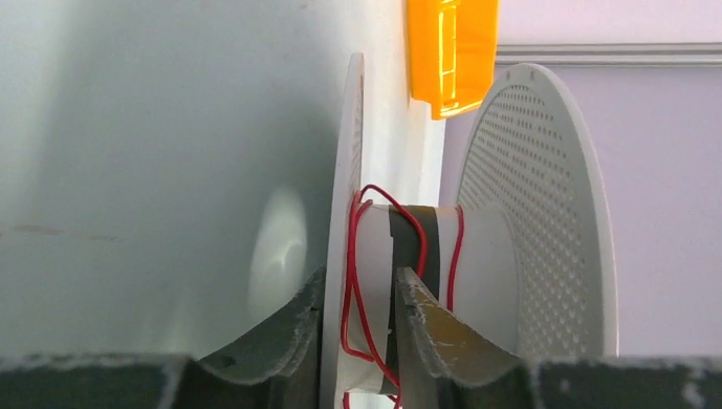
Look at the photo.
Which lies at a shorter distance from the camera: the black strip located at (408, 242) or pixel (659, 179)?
The black strip located at (408, 242) is closer.
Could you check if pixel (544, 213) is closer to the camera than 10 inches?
Yep.
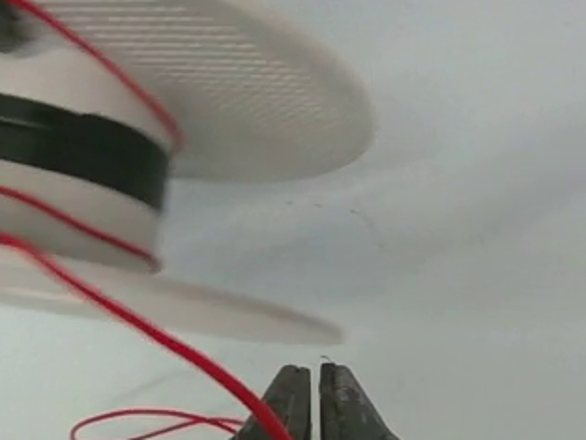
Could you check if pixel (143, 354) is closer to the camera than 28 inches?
Yep.
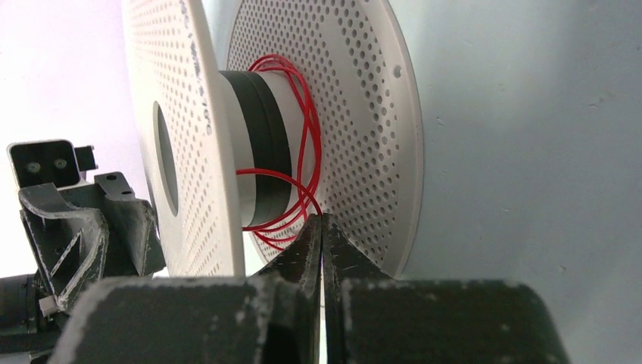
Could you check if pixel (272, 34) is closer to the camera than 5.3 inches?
Nope.
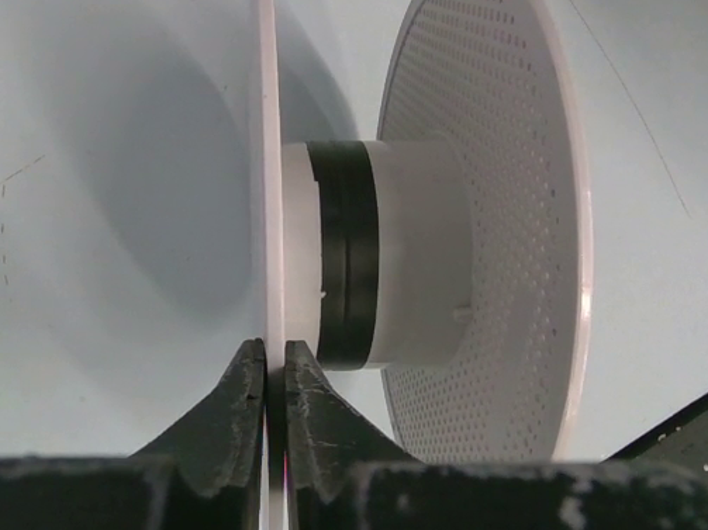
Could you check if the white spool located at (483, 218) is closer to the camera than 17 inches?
Yep.
